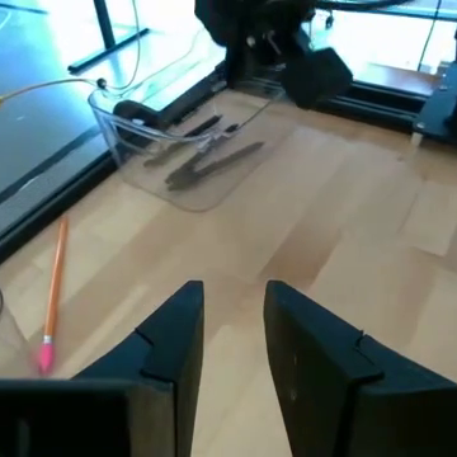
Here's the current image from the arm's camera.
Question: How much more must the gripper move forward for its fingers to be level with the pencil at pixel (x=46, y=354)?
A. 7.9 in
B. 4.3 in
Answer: A. 7.9 in

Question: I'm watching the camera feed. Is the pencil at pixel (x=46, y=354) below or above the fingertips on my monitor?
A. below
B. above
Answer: A. below

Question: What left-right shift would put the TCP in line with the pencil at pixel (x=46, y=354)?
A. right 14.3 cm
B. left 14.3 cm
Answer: B. left 14.3 cm

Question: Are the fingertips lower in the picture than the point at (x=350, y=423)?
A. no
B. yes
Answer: A. no

